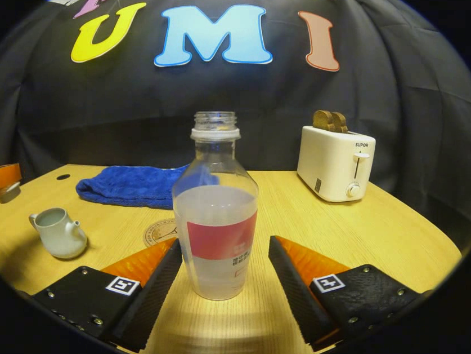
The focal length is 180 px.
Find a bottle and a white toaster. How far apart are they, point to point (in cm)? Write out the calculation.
Bottle: pixel (215, 187), depth ≈ 10.2 cm
White toaster: pixel (336, 154), depth ≈ 31.0 cm
Offset across the image ≈ 23.3 cm
Depth offset = 31.0 − 10.2 = 20.8 cm
Straight-line distance = √(offset across the image² + depth offset²) = √(23.3² + 20.8²) = 31.2 cm
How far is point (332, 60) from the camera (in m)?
0.451
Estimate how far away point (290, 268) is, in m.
0.089
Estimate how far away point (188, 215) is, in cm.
10.2
